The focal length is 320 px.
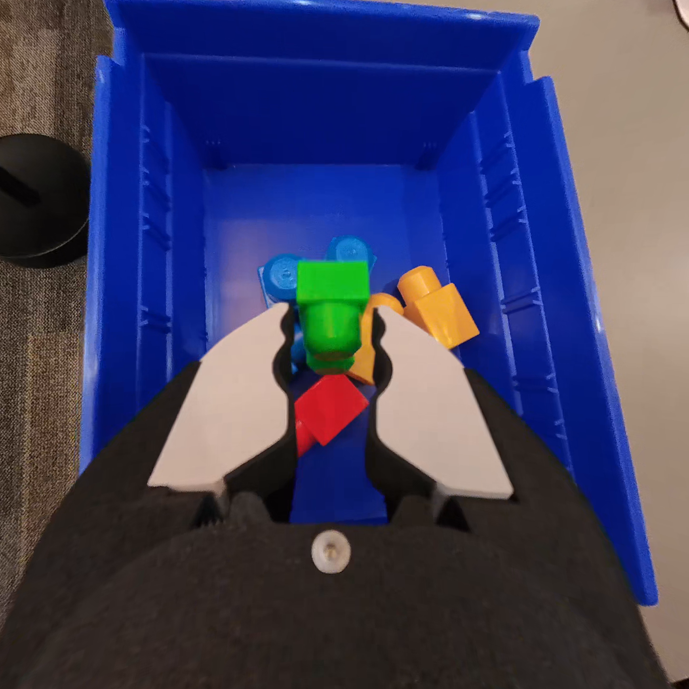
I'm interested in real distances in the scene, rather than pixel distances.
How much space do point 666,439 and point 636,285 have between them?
12.6 centimetres

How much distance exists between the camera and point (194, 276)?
0.203 m

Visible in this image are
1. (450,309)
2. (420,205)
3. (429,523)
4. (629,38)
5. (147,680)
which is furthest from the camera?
(629,38)

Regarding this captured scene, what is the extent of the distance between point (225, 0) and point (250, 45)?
20mm

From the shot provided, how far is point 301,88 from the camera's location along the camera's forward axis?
0.182m

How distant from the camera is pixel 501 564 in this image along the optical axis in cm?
5.1

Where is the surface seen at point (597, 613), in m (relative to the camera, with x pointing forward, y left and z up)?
(0.050, -0.037, -0.039)

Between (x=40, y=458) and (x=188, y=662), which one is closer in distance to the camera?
(x=188, y=662)

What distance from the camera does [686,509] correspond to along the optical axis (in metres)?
0.259

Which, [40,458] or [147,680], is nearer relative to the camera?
[147,680]

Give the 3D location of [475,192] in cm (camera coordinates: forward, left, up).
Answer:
(21.3, -8.8, 10.3)

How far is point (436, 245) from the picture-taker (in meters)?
0.251

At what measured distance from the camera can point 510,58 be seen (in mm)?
177

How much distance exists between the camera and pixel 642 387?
26.7 cm

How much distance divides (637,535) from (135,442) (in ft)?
0.626

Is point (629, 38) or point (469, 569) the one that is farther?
point (629, 38)

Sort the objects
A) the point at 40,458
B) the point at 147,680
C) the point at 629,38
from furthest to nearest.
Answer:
the point at 40,458
the point at 629,38
the point at 147,680

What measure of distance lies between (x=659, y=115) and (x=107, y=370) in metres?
0.485

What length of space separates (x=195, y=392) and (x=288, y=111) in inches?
7.79

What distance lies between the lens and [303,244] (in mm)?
235

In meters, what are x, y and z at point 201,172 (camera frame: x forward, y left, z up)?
(0.225, 0.106, 0.127)

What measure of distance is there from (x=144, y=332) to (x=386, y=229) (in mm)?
182

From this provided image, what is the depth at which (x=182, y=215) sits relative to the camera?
7.47 inches
